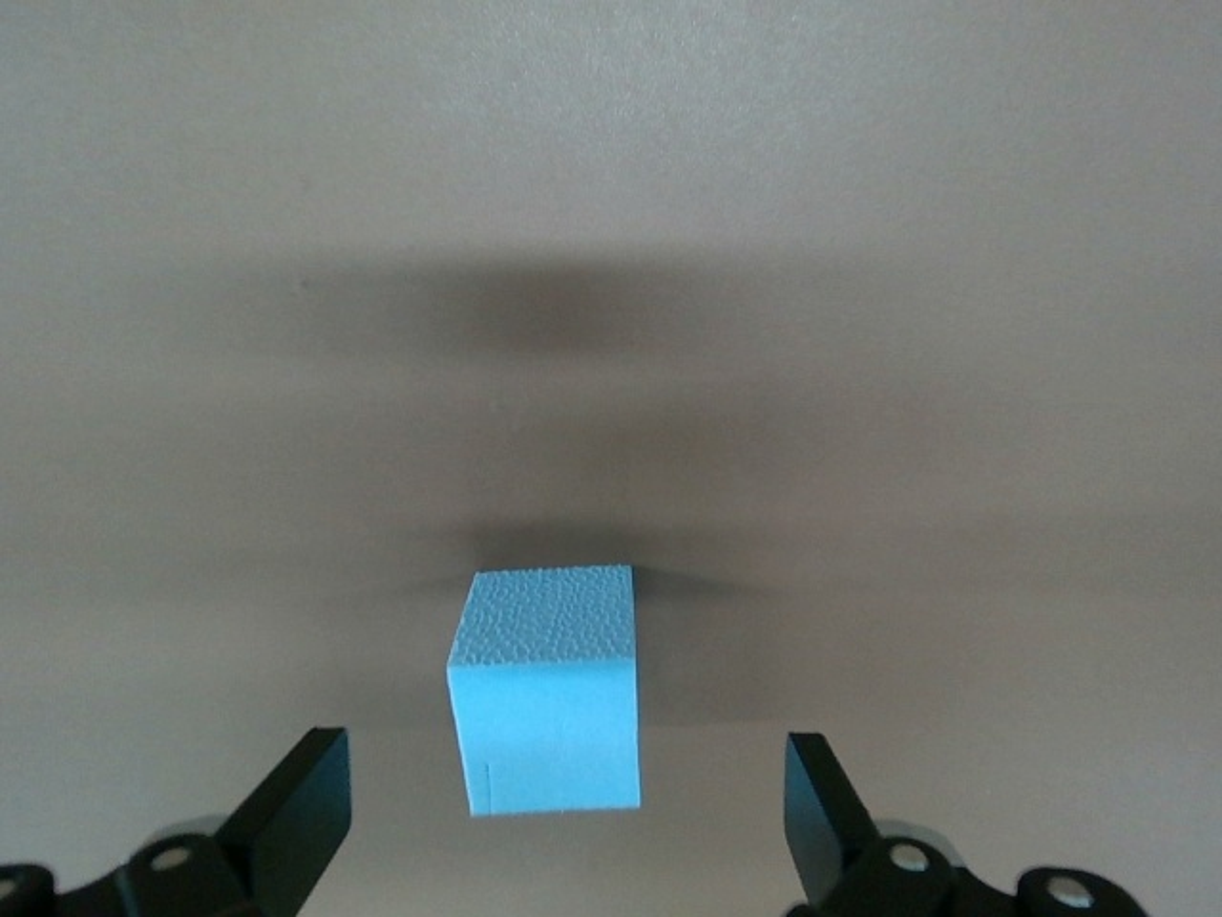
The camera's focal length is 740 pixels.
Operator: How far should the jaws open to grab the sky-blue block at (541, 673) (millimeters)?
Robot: 57 millimeters
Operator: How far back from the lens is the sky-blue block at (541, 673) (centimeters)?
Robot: 22.9 centimeters
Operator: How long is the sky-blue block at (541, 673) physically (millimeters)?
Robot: 82 millimeters
